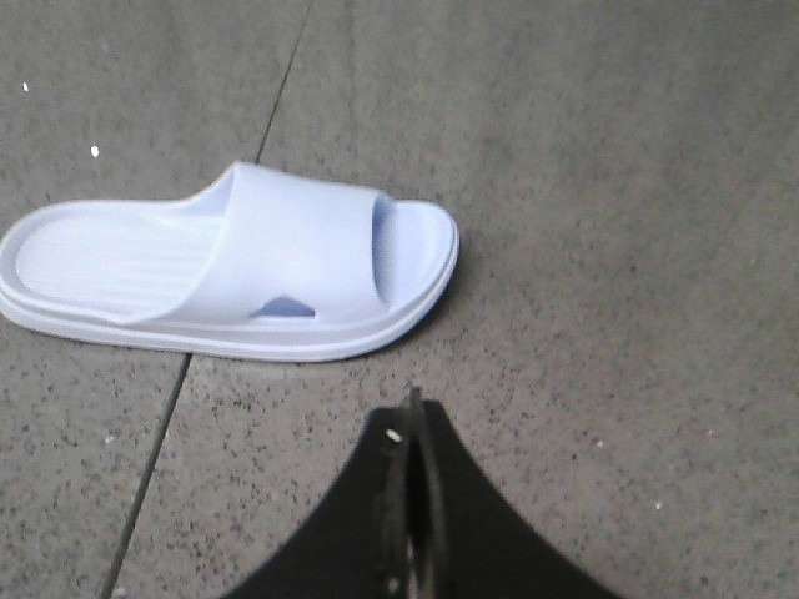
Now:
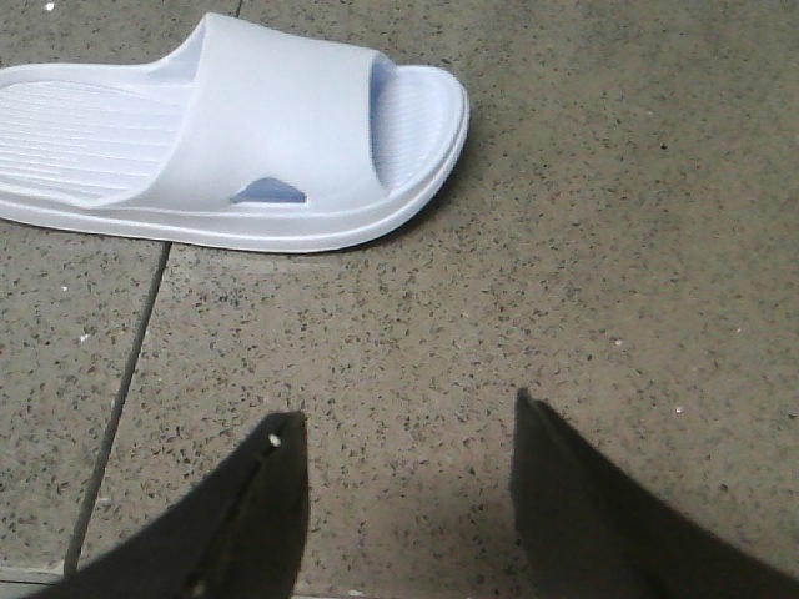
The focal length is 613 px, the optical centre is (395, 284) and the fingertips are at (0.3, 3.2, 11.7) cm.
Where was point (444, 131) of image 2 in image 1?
[437, 256]
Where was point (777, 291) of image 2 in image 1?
[742, 396]
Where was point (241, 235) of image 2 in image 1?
[256, 346]
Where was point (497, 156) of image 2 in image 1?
[485, 276]
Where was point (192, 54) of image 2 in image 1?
[222, 195]
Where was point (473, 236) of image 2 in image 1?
[465, 346]
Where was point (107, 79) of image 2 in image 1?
[145, 214]
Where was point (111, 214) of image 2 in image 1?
[142, 328]
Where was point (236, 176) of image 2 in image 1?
[256, 295]
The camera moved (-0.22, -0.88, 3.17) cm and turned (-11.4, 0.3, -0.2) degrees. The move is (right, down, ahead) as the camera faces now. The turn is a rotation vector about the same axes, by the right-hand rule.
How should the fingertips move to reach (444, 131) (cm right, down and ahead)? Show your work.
Same point in image 1: (437, 256)
Lens distortion: small
Without the rotation = (437, 256) rotated by (11.4, -0.3, 0.2) degrees = (435, 131)
Disparity in x = 435 − 444 = -9 px, too small to triangulate
Estimated depth ≈ 27.9 cm
Right of the camera = (x − centre x) × depth / focal length = (444 − 395) × 27.9 / 613 = 2.2 cm
Down from the camera = (y − centre y) × depth / focal length = (131 − 284) × 27.9 / 613 = -7.0 cm
Offset = (right, down, depth) − fingertips = (2.2, -7.0, 27.9) − (0.3, 3.2, 11.7) = (1.9, -10.2, 16.2) cm
If I closed now, would that point be between the fingertips? no
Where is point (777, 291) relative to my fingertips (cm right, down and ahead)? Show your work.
Same point in image 1: (742, 396)
Lens distortion: small
Without the rotation = (742, 396) rotated by (11.4, -0.3, 0.2) degrees = (732, 274)
Disparity in x = 732 − 777 = -45 px
Pixels from centre = 732 − 395 = 337 px
Depth = (focal length × move right − pixels from centre × move ahead) / disparity = (613 × (-0.22) − 337 × 3.17) / (-45) = (-134.86 − 1068.29) / (-45) = -1203.15 / (-45) = 26.7 cm
Right of the camera ≈ 16.4 cm
Down from the camera ≈ 0.3 cm
Offset = (right, down, depth) − fingertips = (16.4, 0.3, 26.7) − (0.3, 3.2, 11.7) = (16.1, -2.9, 15.0) cm
If I closed now, would that point be between the fingertips? no
